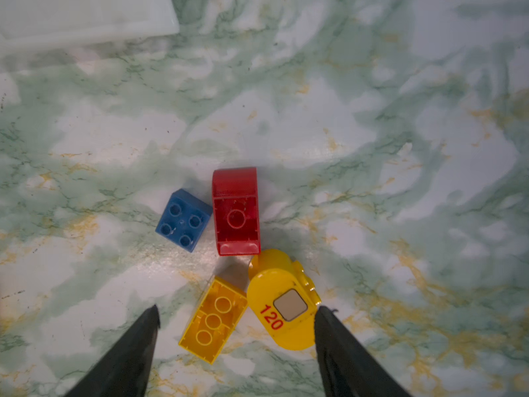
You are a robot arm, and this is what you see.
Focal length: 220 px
If only the left half of the picture were blacked out, would the blue brick at (183, 220) be mostly blacked out too?
Answer: yes
If each object's y is its pixel distance from the top edge of the image, which is farther from zero, the blue brick at (183, 220) or the yellow brick at (214, 319)?
Answer: the yellow brick
Taking x to grow rightward, would the offset dx = x_centre - x_object for the blue brick at (183, 220) be negative or positive?
Answer: positive
